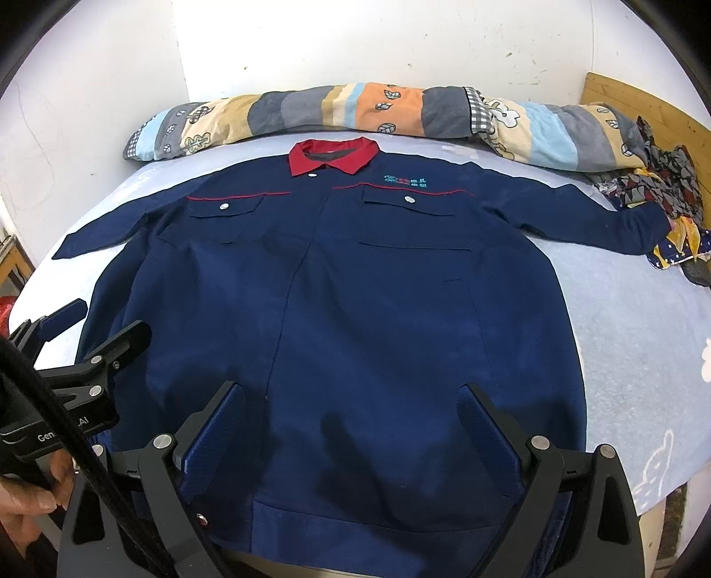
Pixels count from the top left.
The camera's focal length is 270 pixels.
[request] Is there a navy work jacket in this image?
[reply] yep
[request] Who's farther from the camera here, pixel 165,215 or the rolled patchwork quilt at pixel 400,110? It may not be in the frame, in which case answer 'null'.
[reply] the rolled patchwork quilt at pixel 400,110
